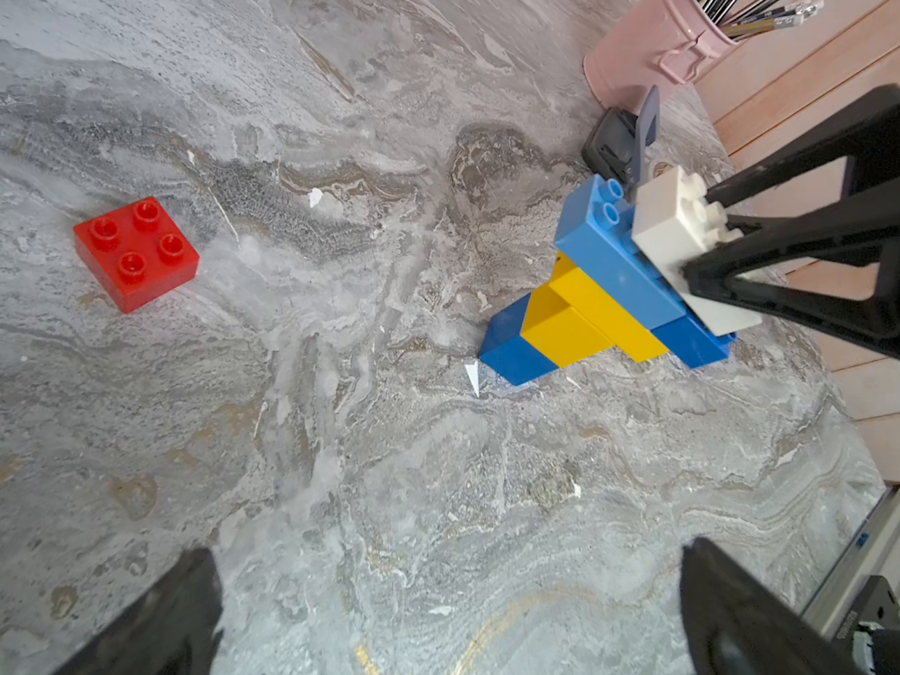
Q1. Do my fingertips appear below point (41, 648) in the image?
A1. No.

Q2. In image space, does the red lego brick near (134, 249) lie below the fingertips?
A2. No.

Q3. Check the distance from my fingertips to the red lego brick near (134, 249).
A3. The gap is 16.6 cm.

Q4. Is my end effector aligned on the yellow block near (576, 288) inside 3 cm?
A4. no

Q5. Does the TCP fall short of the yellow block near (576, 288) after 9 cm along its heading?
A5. yes

